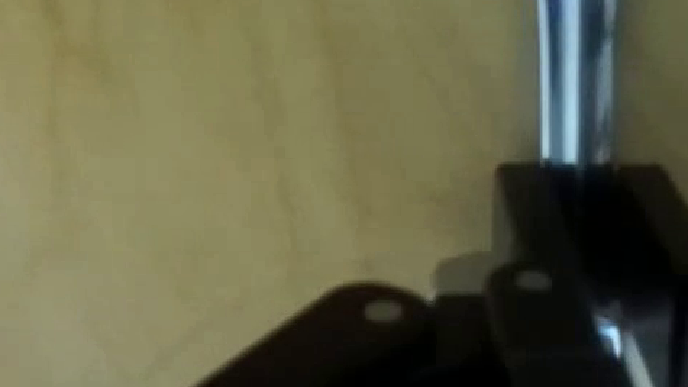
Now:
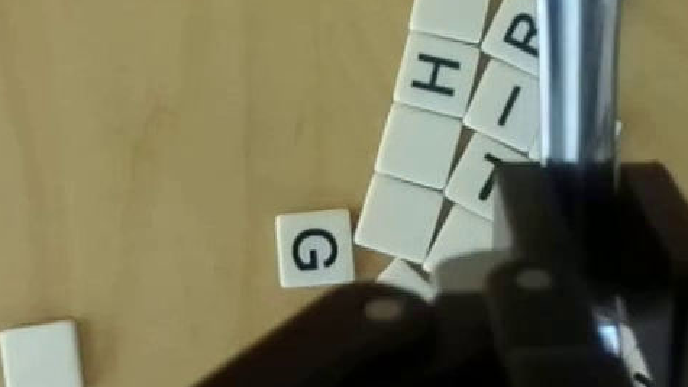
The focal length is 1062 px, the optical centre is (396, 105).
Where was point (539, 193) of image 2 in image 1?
on the gripper
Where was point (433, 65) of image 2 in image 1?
out of view
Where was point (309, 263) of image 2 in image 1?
out of view
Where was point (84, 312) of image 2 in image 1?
out of view
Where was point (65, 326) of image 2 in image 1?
out of view
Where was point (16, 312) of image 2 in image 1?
out of view
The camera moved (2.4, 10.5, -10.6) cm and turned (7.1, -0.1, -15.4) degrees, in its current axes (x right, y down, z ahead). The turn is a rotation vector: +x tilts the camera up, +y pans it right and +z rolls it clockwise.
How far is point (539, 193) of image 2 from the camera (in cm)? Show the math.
Match in image 1: it moves with the camera, so can't triangulate
Depth ~ 15.6 cm
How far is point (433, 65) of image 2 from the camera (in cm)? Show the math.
Match in image 1: out of view, so can't triangulate
Depth ~ 27.3 cm
